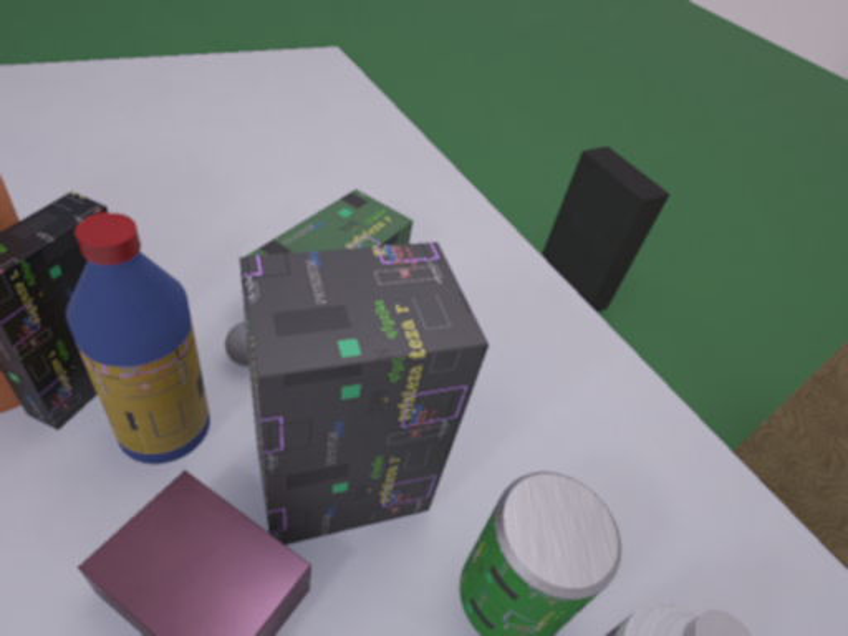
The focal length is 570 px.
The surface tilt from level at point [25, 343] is 90 deg.
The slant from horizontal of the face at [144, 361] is 90 deg.
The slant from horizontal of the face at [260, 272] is 0 deg.
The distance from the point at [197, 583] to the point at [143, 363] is 134 mm.
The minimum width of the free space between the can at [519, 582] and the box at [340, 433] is 43 mm.
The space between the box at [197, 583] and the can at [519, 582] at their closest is 101 mm.
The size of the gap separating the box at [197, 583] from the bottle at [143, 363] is 36 mm.
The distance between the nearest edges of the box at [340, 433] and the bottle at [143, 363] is 39 mm.
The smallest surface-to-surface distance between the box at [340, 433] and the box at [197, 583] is 5 mm.
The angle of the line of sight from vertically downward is 45 deg.
